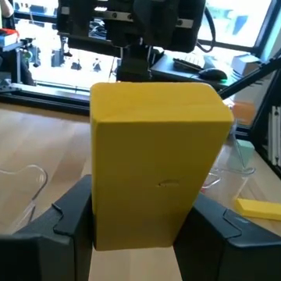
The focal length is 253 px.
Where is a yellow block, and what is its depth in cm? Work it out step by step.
Location: (155, 156)
Edges: (92, 166), (212, 164)
Apparent span = sqrt((212 - 92)^2 + (166 - 164)^2) = 120 px
Actual span ≈ 3.4 cm
Depth = focal length * actual span / apparent span = 253 * 3.4 / 120 = 7.2 cm
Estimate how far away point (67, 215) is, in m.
0.07
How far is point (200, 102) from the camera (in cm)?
6.8
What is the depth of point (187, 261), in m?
0.08
